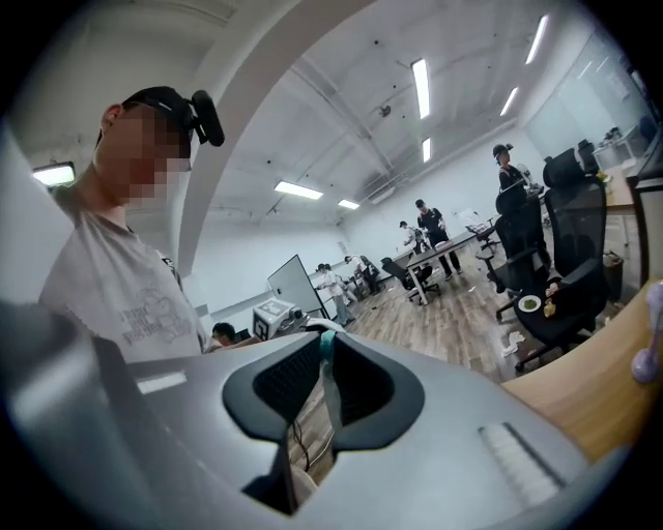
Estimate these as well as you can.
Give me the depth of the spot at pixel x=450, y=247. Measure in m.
Estimated at 2.079 meters.
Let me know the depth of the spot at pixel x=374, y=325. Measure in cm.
Approximately 283.6 centimeters.
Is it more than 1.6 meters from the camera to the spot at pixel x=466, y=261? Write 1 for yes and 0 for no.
1
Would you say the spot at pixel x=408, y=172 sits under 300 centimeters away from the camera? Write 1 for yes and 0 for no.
0
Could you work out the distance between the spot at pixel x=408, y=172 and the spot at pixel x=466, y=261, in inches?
approx 135.7 inches
